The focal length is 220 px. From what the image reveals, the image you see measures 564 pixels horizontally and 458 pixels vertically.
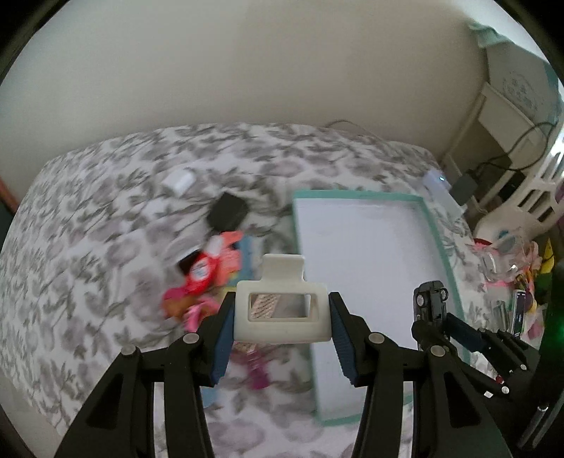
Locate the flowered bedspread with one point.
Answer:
[88,246]

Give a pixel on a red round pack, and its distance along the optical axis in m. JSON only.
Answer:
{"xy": [200, 275], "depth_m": 0.230}

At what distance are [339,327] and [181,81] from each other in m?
0.52

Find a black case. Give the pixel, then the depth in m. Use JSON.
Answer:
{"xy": [227, 213], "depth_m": 0.271}

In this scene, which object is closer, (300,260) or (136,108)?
(300,260)

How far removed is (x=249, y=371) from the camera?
19.9 cm

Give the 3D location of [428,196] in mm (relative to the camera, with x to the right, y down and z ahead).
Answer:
(298, -93, 357)

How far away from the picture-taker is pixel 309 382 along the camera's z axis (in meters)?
0.20

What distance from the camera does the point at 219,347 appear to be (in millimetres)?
75

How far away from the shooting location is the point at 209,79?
34.7 cm

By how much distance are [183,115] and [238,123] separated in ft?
0.47

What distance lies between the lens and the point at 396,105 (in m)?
0.39

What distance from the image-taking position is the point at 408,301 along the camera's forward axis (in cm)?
25.0

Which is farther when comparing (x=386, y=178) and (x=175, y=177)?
(x=386, y=178)

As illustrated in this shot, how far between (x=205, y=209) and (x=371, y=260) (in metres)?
0.24

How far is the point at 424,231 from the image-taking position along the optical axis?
0.30 metres

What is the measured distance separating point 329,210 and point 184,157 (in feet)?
0.92

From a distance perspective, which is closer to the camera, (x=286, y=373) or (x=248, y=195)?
(x=286, y=373)

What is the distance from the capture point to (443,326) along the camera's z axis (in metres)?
0.15

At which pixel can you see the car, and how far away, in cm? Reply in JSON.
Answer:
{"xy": [429, 299], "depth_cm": 15.3}

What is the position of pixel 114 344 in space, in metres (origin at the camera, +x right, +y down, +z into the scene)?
(-0.216, 0.133, 0.196)
